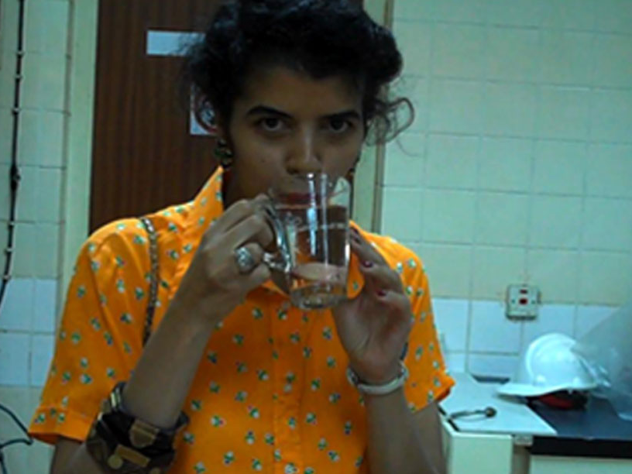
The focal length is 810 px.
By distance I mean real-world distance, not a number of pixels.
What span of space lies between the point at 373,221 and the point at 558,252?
0.53m

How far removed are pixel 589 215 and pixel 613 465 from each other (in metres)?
0.76

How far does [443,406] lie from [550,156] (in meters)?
0.79

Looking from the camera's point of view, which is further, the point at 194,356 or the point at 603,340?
the point at 603,340

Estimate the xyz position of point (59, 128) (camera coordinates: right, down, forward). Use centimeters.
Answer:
(-69, -29, 217)

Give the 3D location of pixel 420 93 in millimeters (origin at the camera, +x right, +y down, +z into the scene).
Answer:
(284, -392, 2215)

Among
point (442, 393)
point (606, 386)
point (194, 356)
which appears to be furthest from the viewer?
point (606, 386)

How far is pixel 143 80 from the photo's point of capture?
2.27 metres

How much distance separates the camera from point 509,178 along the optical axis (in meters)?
2.26

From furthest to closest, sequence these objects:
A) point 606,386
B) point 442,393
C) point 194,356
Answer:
point 606,386
point 442,393
point 194,356

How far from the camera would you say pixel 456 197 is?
226 cm

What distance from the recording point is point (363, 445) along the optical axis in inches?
36.9

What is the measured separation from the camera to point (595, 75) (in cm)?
226

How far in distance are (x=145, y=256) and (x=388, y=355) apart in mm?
296

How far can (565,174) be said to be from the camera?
2.27m

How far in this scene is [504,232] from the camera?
89.7 inches

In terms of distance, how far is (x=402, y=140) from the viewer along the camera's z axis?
222cm

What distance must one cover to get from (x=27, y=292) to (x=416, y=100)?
3.86 feet

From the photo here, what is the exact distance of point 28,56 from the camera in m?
2.14

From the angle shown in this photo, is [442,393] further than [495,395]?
No

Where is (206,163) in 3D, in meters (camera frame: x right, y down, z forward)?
(-0.31, -0.21, 2.30)

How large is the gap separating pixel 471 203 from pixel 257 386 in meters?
1.46

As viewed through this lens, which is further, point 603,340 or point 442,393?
point 603,340
